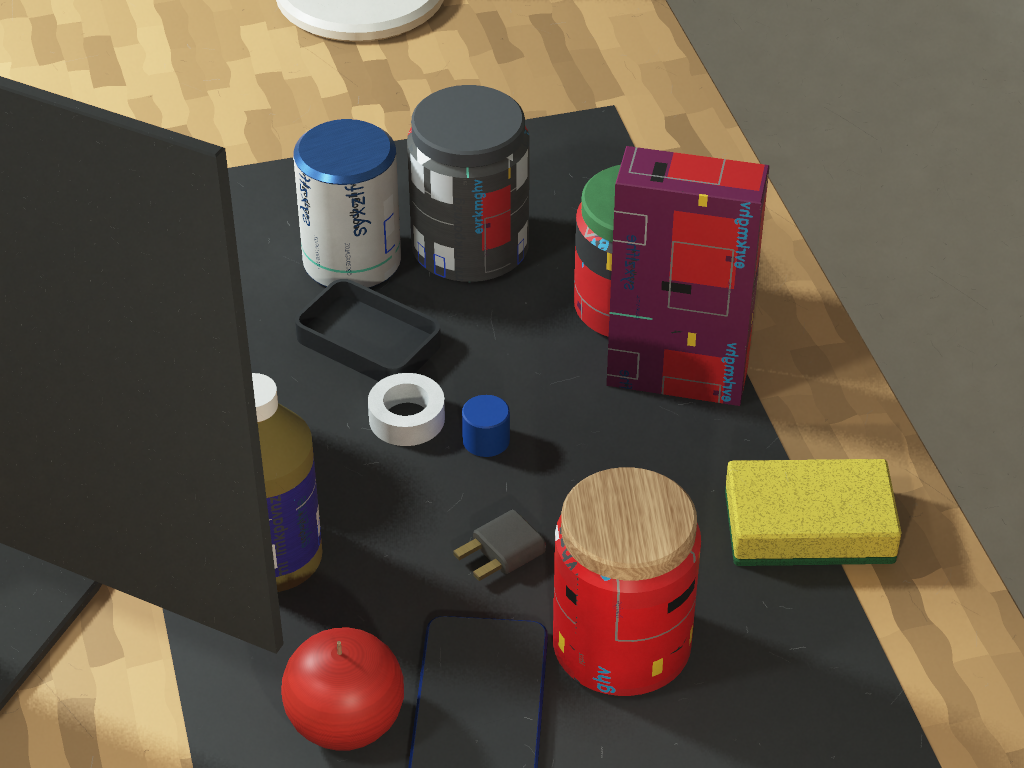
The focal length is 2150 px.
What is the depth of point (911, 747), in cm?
130.5
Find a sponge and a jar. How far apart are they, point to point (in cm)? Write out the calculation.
Sponge: at (812, 512), depth: about 140.2 cm
Jar: at (469, 183), depth: about 153.3 cm
Difference across the image: about 32.1 cm
Depth difference = 153.3 - 140.2 = 13.1 cm
Straight-line distance = sqrt(difference across the image^2 + depth difference^2) = sqrt(32.1^2 + 13.1^2) = 34.7 cm
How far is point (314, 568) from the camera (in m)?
1.402
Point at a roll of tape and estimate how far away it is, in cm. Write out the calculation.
Position in the image: (411, 424)
Edge pixels: (368, 409), (444, 409)
Size in pixels = 444 - 368 = 76 px
Physical size: about 5.3 cm
Distance = focal length * physical size / size in pixels = 2150 * 5.3 / 76 = 149.9 cm
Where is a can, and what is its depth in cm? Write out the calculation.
Position in the image: (348, 202)
Edge pixels: (343, 119), (350, 279)
Size in pixels = sqrt((350 - 343)^2 + (279 - 119)^2) = 160 px
Physical size: about 11.7 cm
Distance = focal length * physical size / size in pixels = 2150 * 11.7 / 160 = 157.2 cm
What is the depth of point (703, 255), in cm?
142.5
